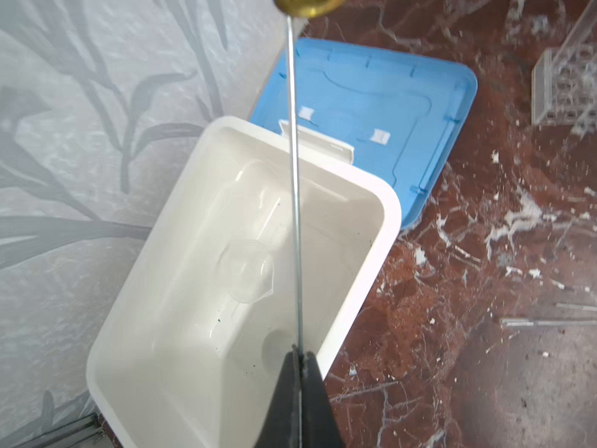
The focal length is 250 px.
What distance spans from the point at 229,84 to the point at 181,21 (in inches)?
4.54

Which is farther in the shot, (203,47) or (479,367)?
(203,47)

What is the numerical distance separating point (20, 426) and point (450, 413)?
659 millimetres

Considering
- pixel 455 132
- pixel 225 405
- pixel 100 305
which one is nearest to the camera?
pixel 225 405

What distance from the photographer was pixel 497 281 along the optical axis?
306 millimetres

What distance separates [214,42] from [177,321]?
41.9 cm

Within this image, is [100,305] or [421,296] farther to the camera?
[100,305]

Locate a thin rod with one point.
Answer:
[293, 155]

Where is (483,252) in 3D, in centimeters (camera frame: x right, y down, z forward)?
(23.6, 3.4, 31.6)

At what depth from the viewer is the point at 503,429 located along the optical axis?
0.278m

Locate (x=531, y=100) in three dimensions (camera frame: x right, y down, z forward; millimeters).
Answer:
(310, -153, 328)

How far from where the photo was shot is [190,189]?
0.981ft

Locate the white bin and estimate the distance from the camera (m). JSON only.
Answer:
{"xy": [390, 217], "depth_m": 0.201}

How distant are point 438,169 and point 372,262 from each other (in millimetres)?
226

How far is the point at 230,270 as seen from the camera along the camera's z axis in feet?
1.327

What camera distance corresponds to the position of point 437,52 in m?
0.388

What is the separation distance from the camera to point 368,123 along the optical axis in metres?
0.402

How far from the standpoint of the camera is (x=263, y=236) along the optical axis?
43.0 cm

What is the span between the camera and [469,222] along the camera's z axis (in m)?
0.328
